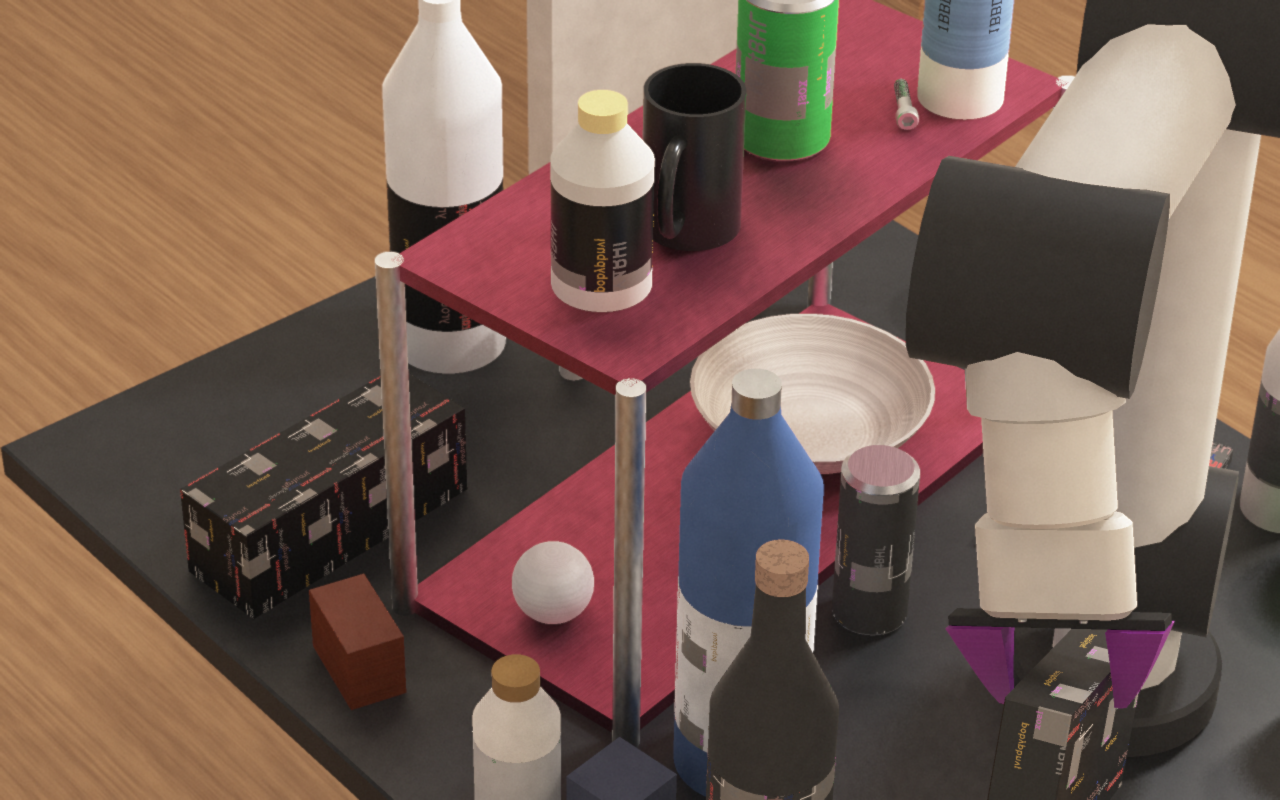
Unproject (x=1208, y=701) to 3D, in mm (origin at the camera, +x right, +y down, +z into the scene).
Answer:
(379, 201, 1978)

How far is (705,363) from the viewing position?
222.8 cm

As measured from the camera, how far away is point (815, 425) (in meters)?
2.229

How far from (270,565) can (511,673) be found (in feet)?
0.934

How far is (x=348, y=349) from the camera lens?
2325 millimetres

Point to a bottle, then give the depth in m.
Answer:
(516,736), 1.845 m

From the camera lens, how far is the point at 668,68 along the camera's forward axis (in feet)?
6.237

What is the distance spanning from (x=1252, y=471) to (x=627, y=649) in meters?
0.520

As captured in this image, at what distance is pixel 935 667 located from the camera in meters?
2.043

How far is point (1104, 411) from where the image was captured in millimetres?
1557

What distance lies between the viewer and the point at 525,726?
6.054 feet

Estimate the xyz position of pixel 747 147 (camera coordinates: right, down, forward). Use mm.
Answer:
(72, -170, 2002)

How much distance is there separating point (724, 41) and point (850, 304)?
1420 millimetres

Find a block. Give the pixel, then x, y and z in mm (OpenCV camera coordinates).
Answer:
[358, 641], at (-188, 161, 1978)

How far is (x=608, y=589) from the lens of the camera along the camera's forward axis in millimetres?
2084

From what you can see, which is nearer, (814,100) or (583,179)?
(583,179)

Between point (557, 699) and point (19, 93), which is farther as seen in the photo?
point (19, 93)

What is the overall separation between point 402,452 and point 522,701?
0.230 meters

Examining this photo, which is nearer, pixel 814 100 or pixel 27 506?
pixel 814 100
